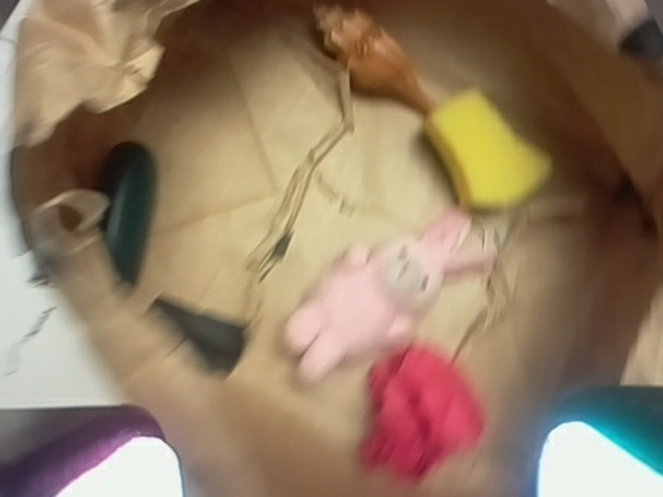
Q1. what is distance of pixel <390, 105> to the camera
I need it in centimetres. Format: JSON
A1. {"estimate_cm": 25.8}

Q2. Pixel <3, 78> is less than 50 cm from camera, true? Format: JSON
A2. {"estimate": true}

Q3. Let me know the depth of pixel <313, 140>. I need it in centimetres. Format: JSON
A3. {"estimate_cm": 24.9}

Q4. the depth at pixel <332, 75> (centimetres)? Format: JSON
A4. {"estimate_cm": 25.3}

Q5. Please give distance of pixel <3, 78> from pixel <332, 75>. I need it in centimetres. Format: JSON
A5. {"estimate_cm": 19.6}

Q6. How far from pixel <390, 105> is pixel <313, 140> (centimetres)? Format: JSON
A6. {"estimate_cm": 4.6}

